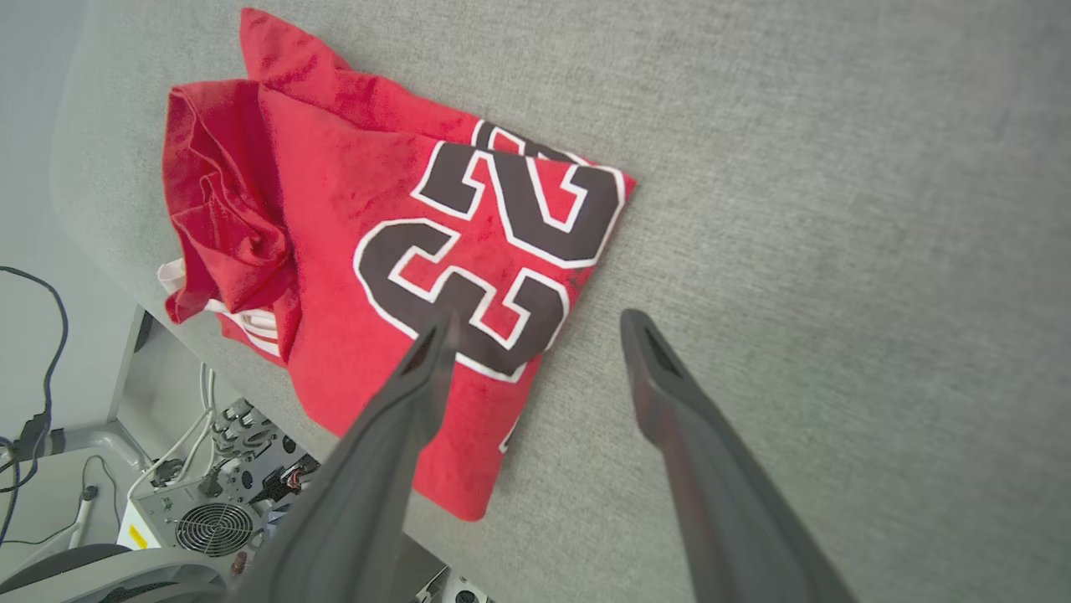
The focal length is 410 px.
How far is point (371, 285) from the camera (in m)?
0.152
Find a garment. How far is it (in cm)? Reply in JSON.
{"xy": [377, 210], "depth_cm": 16.4}
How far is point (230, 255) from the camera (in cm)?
17.8
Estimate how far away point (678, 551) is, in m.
0.150
